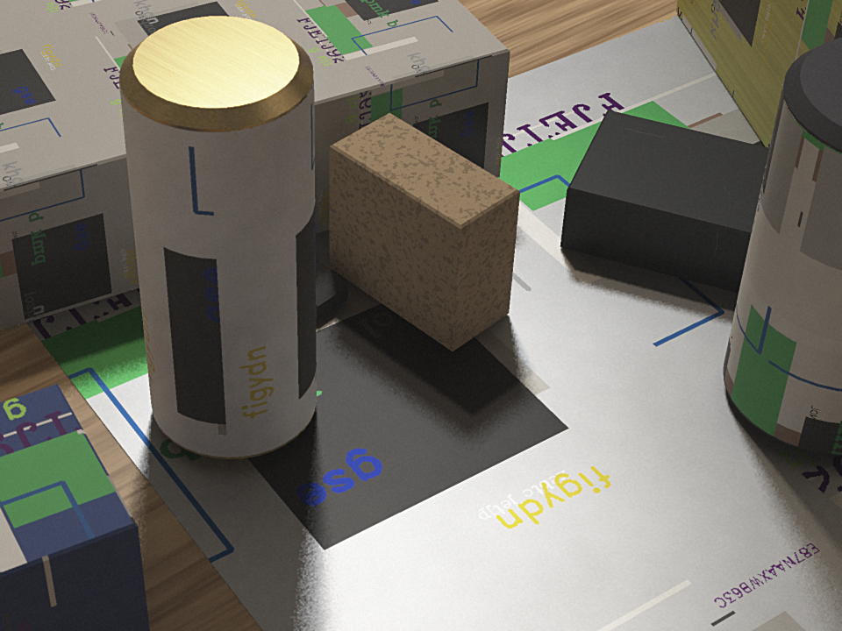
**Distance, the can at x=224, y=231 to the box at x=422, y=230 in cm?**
10.1

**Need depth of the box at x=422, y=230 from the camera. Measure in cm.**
55.6

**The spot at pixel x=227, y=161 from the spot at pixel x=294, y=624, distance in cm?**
13.5

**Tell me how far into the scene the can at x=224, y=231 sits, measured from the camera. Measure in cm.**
47.0

